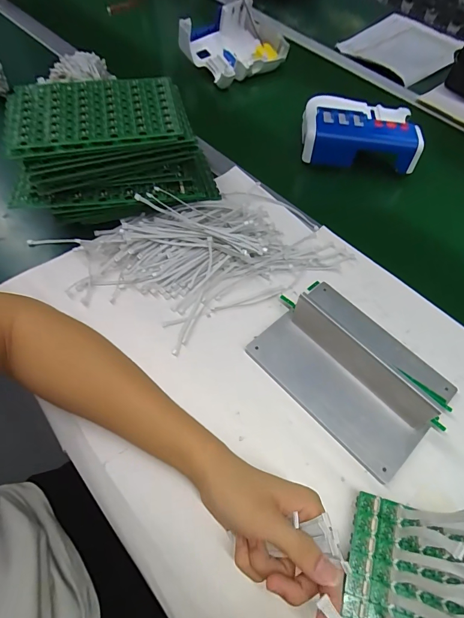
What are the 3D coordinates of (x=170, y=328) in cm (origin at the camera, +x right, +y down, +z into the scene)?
(-7.0, 2.6, 40.6)

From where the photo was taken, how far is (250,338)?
1.282ft

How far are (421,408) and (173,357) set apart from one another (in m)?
0.264

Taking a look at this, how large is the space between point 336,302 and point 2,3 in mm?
1063

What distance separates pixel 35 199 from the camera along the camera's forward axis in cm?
44.4

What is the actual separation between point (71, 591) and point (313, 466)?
0.299 metres

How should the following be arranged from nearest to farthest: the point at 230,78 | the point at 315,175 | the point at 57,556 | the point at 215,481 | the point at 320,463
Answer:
the point at 215,481 < the point at 320,463 < the point at 57,556 < the point at 315,175 < the point at 230,78

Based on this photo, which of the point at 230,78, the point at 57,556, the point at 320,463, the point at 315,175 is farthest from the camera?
the point at 230,78

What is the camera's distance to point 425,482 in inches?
11.85

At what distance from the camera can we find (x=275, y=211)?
0.501 metres

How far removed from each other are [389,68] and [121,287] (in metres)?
0.702

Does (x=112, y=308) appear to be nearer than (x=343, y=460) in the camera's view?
No

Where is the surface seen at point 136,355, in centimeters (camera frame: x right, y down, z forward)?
(-10.4, 5.5, 38.2)

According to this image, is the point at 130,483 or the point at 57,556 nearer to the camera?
the point at 130,483

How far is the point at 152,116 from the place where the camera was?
1.838ft

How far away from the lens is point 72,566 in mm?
377

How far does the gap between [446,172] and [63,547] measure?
0.925m

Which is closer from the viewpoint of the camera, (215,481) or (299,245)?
(215,481)

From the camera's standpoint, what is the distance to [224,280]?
0.440m

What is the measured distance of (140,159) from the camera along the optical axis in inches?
17.49

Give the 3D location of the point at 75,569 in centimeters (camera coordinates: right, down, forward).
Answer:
(-17.8, 30.3, 37.7)

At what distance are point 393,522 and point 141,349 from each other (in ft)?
1.007

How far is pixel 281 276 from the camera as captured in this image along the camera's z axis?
1.443ft
